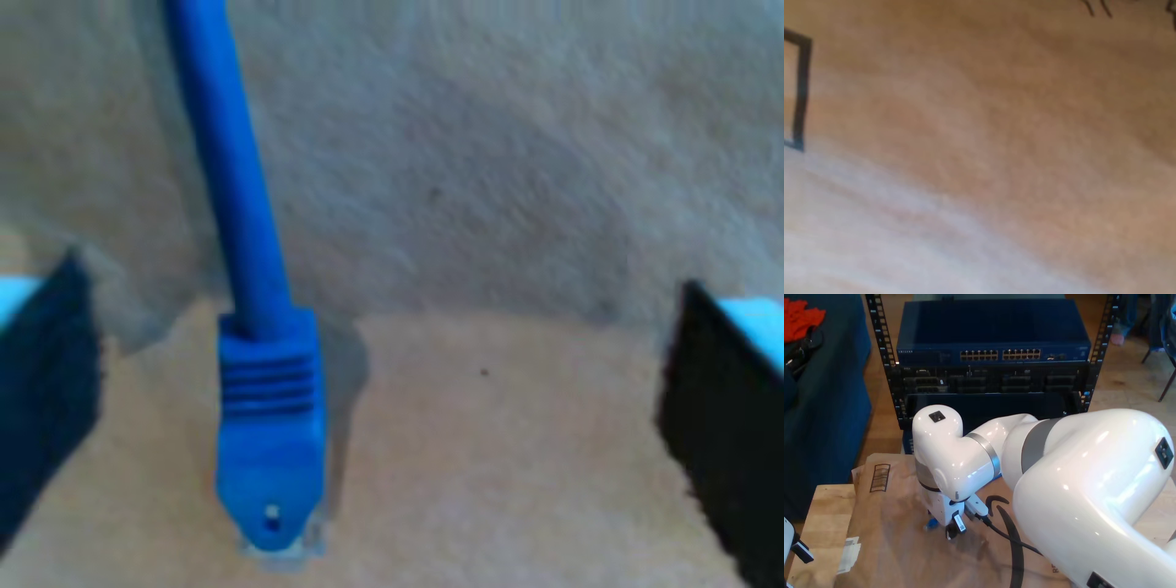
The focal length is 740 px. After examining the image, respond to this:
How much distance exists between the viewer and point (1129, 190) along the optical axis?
0.17m

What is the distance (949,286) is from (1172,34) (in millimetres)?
114

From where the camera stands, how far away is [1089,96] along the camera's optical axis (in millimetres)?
159

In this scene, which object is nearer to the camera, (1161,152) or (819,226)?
(1161,152)

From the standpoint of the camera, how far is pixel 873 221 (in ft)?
0.70

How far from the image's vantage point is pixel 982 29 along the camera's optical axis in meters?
0.16

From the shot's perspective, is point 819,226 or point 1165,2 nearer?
point 1165,2

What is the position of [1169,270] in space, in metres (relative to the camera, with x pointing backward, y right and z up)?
(-0.180, 0.046, -0.030)

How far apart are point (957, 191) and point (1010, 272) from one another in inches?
1.37

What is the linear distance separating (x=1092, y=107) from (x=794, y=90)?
0.07m

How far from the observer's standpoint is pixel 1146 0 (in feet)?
0.50

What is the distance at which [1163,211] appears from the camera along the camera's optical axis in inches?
6.64

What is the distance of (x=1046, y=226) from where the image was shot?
182mm

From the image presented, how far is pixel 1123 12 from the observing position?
0.500 ft

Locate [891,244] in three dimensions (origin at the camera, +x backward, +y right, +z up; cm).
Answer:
(-22.1, -2.6, -2.9)

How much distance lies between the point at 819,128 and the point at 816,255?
84 millimetres

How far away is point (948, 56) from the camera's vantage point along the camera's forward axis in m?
0.16

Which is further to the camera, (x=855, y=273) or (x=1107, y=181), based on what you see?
(x=855, y=273)

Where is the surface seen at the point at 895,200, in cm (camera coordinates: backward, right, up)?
(-19.9, -2.3, -1.5)

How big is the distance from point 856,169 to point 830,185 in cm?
1.5

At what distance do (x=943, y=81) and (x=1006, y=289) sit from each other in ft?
0.26
